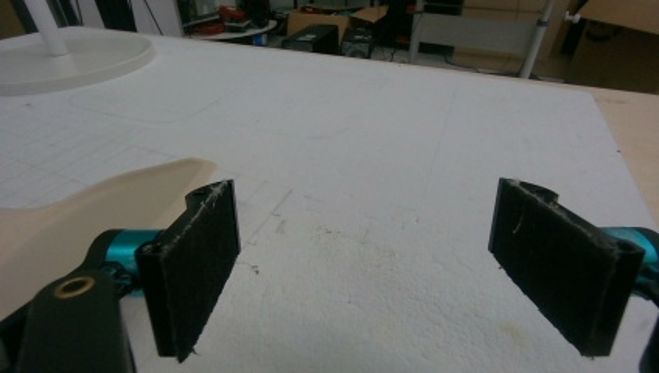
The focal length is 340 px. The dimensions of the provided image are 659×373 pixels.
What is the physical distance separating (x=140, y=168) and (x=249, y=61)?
0.241 metres

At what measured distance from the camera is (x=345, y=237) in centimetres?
17.6

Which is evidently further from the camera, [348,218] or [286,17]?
[286,17]

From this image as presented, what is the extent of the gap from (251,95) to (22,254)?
21.8cm

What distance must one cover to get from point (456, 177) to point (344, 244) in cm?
9.4

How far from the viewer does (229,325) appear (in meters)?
0.136

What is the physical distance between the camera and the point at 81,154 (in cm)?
24.4

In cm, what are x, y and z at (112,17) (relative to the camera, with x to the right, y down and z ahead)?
(-76.5, -59.3, 118.2)

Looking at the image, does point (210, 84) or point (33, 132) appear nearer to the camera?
point (33, 132)

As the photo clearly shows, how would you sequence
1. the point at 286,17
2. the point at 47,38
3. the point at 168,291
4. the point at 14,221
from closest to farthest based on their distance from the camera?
1. the point at 168,291
2. the point at 14,221
3. the point at 47,38
4. the point at 286,17

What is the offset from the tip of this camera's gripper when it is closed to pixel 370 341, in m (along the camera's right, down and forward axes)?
(0.007, 0.054, 0.019)

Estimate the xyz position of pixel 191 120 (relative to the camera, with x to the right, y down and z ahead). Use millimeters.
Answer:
(-117, -56, 287)

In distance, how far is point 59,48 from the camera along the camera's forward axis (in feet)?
1.331

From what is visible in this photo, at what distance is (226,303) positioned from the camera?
145 millimetres

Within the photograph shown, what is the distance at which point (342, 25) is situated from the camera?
2430 mm

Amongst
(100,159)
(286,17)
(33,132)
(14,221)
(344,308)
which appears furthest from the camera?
(286,17)

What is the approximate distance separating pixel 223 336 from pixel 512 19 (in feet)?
7.875

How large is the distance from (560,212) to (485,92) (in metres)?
0.298

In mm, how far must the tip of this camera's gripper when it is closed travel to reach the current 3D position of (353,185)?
99

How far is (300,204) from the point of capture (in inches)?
7.79

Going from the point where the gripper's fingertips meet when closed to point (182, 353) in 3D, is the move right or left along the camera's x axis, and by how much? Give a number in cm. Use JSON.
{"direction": "left", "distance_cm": 3.8}

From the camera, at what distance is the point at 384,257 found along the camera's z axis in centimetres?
16.5

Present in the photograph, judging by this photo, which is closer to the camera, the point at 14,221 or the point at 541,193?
the point at 541,193

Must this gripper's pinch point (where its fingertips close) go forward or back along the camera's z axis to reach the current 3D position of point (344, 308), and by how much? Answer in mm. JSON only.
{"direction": "forward", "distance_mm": 30}

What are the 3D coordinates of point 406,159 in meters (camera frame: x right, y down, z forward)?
(0.054, -0.018, 0.236)

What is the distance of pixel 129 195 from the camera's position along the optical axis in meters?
0.205

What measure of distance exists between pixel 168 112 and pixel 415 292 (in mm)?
261
